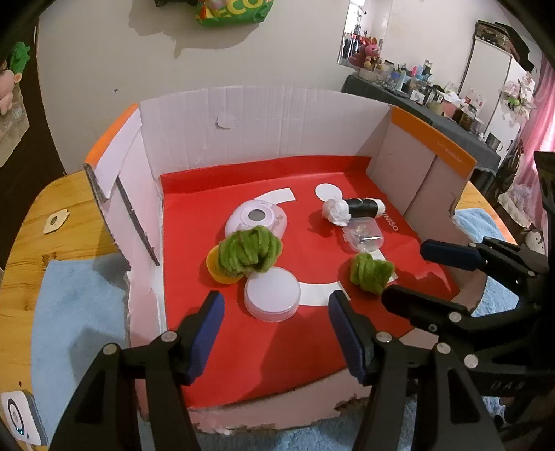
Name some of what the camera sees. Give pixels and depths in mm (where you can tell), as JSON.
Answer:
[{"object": "wooden table", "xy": [32, 220]}, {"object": "yellow cup", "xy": [215, 268]}, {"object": "blue towel", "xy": [74, 312]}, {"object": "open cardboard box", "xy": [261, 125], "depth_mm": 194}, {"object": "white round lid", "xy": [272, 293], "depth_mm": 137}]

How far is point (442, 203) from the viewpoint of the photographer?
6.95 inches

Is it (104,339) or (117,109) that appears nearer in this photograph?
(104,339)

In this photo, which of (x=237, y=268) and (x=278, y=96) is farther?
(x=278, y=96)

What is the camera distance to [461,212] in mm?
267

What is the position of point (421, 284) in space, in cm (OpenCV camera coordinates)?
(13.1, 5.2, 16.0)

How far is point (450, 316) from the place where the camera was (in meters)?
0.07

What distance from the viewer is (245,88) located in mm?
163

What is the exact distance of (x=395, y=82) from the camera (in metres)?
0.88

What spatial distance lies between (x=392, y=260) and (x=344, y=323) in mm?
125

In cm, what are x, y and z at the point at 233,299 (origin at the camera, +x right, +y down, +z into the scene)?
(-3.1, 5.2, 14.4)

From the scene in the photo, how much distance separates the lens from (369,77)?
3.101 ft

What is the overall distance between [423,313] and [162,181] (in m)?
0.23

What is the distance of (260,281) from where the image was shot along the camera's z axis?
14.3cm

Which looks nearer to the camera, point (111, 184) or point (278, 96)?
point (111, 184)

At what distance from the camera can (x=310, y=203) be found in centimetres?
22.4

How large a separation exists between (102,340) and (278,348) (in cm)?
13.5

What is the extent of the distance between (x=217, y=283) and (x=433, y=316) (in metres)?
0.14
